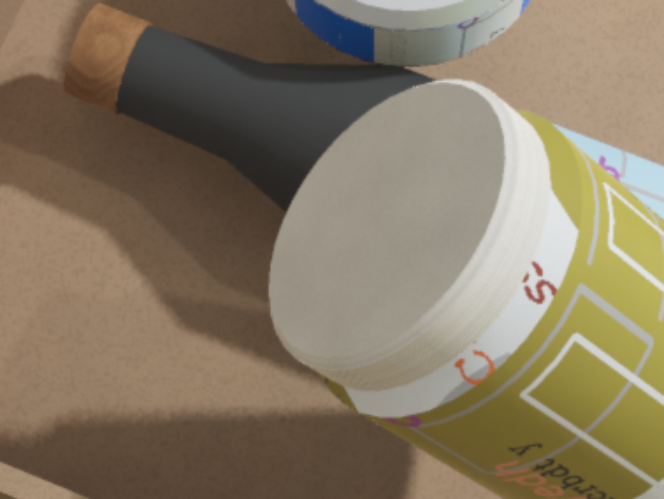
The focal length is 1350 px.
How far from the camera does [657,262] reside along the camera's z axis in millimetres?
310

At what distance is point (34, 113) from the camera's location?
17.41 inches

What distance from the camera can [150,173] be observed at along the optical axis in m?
0.440

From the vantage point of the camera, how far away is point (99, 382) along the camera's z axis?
0.423 m

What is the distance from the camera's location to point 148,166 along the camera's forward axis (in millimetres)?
441
